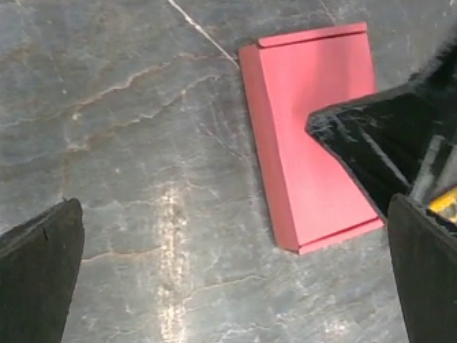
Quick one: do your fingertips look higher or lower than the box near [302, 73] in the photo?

Lower

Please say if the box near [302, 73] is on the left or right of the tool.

Right

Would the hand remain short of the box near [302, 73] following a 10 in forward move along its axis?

No

